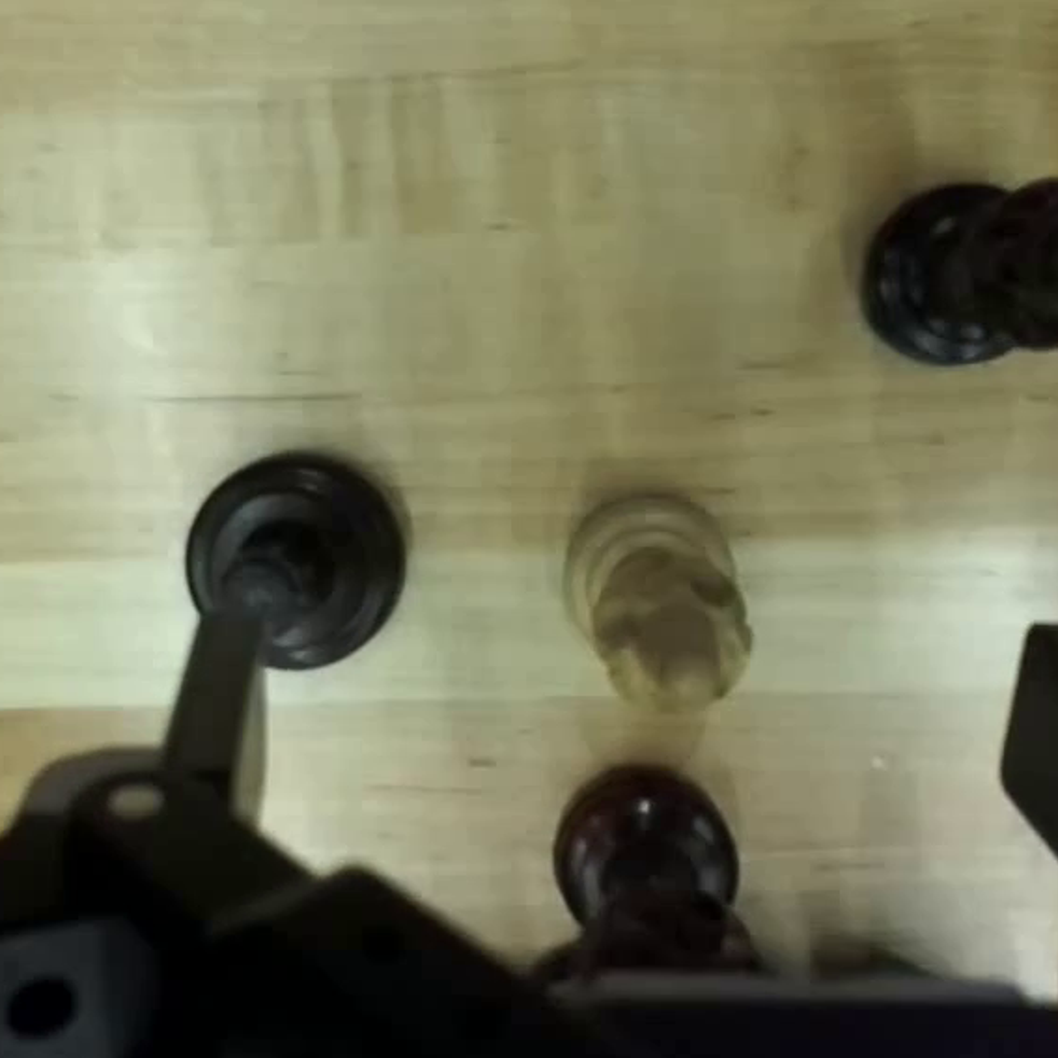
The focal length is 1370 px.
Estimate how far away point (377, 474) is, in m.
0.230
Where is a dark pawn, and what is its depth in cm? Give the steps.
Position in the image: (1001, 267)
Opposite edges: (1005, 191), (1015, 346)
Apparent size = sqrt((1015 - 1005)^2 + (346 - 191)^2) = 155 px
True size ≈ 1.9 cm
Distance from the camera = focal length * true size / apparent size = 1370 * 1.9 / 155 = 16.8 cm
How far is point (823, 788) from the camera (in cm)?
22.8
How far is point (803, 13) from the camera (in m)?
0.213
